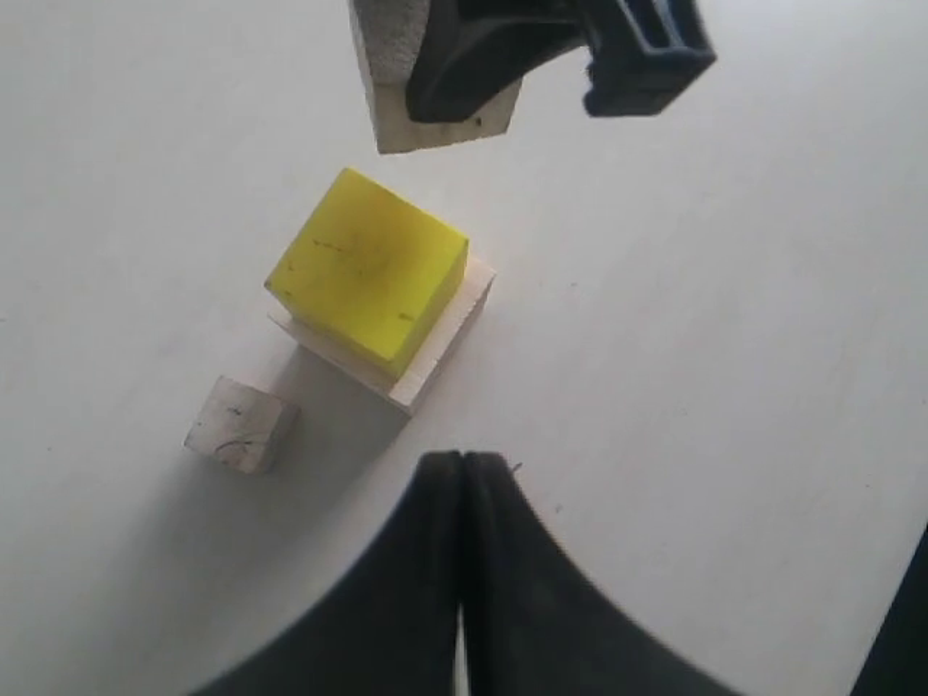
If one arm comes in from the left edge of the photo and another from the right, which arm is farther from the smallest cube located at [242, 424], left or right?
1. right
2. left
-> 1
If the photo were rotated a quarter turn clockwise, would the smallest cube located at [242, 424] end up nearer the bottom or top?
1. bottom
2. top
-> 2
